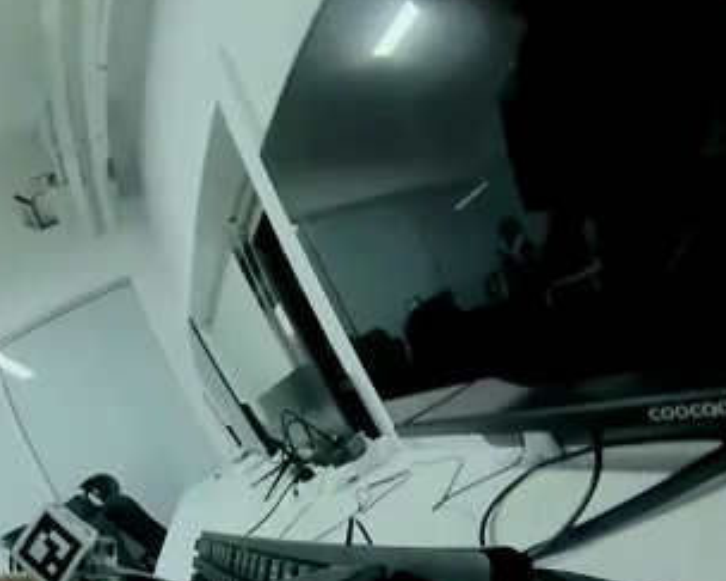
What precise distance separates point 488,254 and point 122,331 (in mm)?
3209

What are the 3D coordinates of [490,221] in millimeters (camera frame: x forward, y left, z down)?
(206, -72, -43)

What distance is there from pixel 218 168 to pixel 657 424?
1.483m

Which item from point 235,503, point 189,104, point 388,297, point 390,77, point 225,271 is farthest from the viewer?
point 225,271

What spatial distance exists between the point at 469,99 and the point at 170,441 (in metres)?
3.093

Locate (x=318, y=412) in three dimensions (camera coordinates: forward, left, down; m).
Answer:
(0.880, 0.118, 0.296)

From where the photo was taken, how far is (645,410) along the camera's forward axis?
0.469 ft

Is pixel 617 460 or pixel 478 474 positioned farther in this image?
pixel 478 474

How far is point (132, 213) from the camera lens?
302.1 centimetres

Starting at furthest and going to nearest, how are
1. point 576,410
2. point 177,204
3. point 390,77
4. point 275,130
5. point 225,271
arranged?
point 225,271 → point 177,204 → point 275,130 → point 390,77 → point 576,410

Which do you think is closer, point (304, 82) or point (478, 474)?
point (304, 82)

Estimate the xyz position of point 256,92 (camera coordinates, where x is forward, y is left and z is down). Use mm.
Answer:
(903, 268, -488)

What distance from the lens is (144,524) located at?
4.739ft

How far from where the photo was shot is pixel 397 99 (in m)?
0.241

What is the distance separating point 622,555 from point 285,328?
172.8 cm

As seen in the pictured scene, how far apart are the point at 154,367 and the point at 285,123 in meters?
2.922

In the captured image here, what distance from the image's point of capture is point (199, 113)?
1.222m

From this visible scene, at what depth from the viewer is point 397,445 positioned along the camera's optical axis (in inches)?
28.06

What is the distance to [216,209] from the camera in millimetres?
1598

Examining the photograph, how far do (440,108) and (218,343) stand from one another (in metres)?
2.966

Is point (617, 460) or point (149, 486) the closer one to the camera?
point (617, 460)

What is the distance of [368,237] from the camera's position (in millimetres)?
313

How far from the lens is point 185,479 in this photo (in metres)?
2.514
